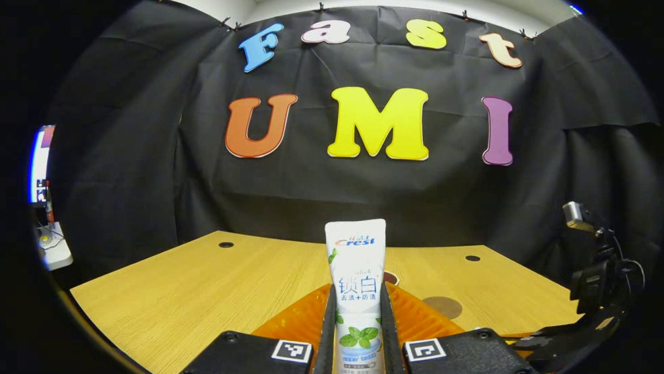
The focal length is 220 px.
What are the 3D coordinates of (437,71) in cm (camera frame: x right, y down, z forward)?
(38.1, -51.1, 64.1)

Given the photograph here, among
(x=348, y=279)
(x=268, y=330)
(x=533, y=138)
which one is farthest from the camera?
(x=533, y=138)

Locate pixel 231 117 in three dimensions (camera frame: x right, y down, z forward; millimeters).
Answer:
(-405, -312, 750)

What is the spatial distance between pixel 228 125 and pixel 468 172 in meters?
0.918

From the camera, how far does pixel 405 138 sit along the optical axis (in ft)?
2.221

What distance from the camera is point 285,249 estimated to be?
24.76 inches

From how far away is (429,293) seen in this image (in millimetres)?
372

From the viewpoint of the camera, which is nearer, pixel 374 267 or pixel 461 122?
pixel 374 267

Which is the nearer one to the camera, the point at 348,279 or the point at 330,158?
the point at 348,279

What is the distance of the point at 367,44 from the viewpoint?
676 mm

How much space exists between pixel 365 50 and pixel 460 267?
924 millimetres

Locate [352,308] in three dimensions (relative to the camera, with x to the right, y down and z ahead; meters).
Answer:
(0.010, 0.082, 0.110)

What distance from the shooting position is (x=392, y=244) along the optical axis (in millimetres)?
702

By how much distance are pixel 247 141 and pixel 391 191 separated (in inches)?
21.94

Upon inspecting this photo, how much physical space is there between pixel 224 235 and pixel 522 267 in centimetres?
102.2

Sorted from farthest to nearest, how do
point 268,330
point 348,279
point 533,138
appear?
1. point 533,138
2. point 348,279
3. point 268,330

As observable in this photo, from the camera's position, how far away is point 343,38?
68.9cm

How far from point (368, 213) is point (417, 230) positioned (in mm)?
189

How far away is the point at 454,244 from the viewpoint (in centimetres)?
67.7

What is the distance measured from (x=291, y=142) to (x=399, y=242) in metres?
0.546

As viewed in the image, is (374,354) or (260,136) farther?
(260,136)

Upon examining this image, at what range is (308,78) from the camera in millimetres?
724

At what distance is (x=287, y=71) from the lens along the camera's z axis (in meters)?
0.733
